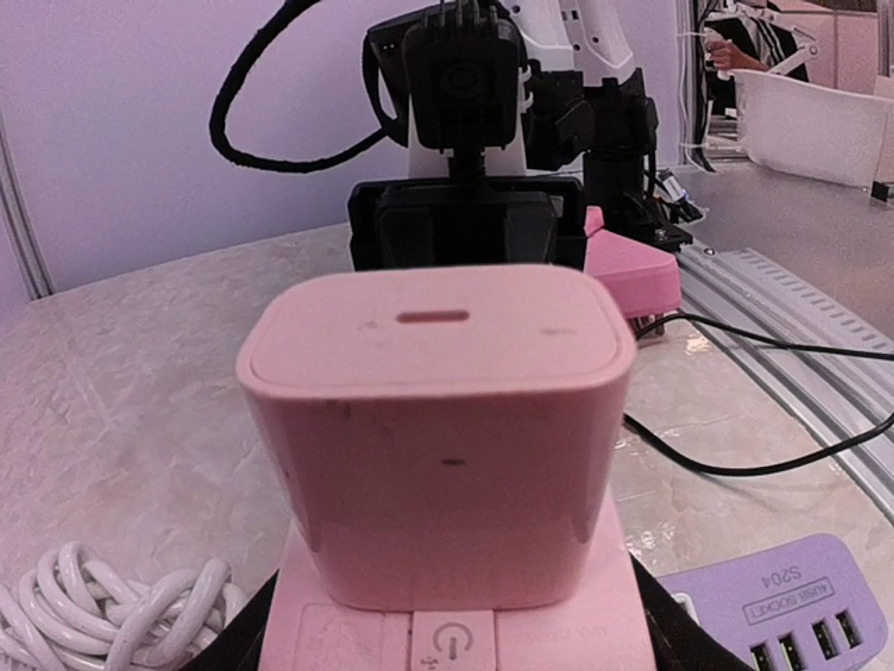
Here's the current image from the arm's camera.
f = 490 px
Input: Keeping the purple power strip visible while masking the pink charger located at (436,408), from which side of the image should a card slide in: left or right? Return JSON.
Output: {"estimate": "left"}
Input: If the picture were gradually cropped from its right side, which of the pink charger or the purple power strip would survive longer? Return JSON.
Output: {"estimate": "the pink charger"}
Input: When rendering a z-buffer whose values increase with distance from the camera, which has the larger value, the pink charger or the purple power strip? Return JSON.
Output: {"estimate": "the purple power strip"}
